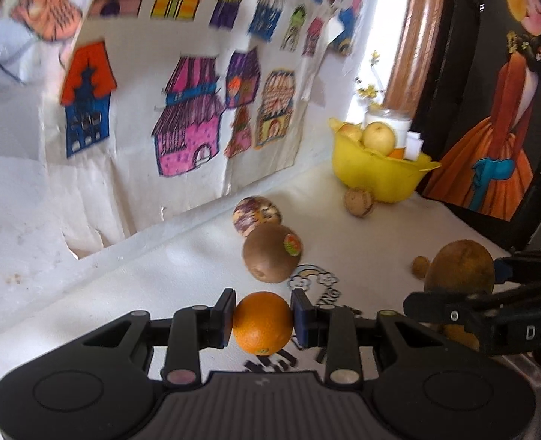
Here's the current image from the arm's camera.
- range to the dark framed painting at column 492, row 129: 68 centimeters.
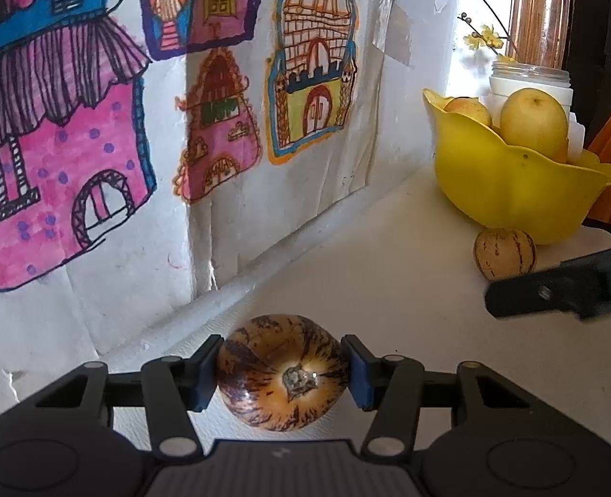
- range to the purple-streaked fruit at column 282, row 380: 12 centimeters.
